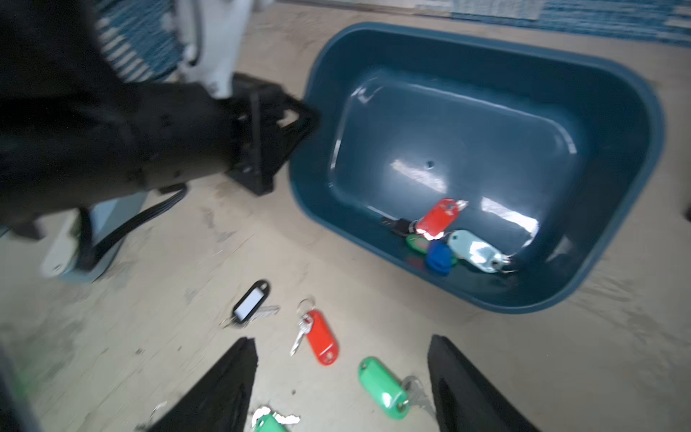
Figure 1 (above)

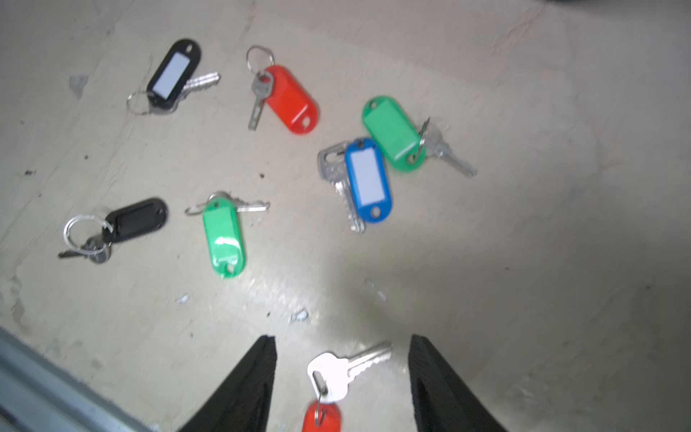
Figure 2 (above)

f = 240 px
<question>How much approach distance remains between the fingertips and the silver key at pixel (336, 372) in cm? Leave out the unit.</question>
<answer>2.9</answer>
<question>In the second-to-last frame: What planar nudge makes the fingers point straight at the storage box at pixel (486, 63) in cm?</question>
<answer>right: 10.7 / up: 10.1</answer>
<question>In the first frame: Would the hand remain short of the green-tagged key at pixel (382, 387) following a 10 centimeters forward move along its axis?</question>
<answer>no</answer>
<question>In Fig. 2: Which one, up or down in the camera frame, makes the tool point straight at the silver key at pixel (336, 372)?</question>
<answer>down</answer>
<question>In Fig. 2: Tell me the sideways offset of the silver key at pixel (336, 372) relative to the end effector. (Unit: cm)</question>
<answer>left: 0.4</answer>
